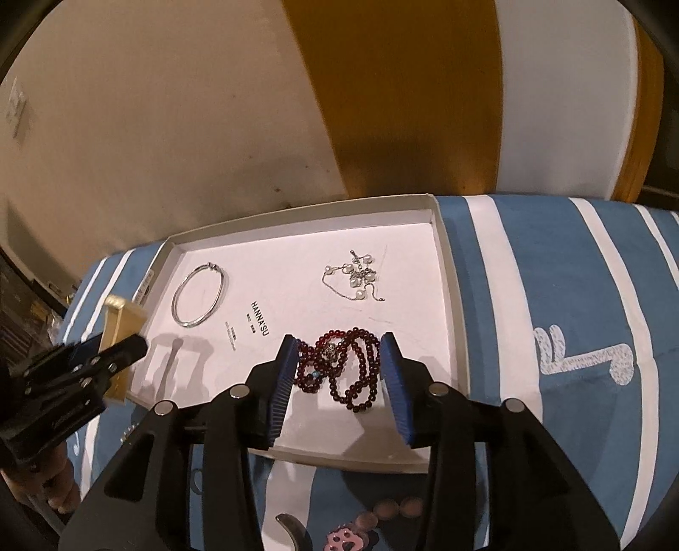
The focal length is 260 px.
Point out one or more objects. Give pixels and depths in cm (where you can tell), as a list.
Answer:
- pearl chain (356, 276)
- dark red bead strand (352, 364)
- watch (121, 321): 13.7 cm
- silver bangle (199, 301)

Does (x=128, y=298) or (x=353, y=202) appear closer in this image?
(x=353, y=202)

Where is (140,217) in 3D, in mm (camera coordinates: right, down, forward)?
(-345, -102, 354)

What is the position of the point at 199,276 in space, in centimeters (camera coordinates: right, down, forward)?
(-14.6, 0.1, 25.0)

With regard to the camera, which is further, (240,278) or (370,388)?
(240,278)

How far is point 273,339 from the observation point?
18.3 centimetres

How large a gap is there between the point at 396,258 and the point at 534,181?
0.196 m

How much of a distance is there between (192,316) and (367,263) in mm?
168

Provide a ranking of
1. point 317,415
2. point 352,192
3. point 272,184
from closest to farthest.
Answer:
1. point 317,415
2. point 352,192
3. point 272,184

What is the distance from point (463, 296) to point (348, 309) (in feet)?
0.267

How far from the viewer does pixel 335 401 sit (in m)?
0.145

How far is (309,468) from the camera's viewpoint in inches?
4.80

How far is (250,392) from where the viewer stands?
0.076m

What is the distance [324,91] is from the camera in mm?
180

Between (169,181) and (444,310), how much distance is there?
14.39 inches

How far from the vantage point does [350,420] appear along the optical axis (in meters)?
0.136

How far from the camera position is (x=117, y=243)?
0.425 metres

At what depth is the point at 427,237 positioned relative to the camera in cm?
20.3
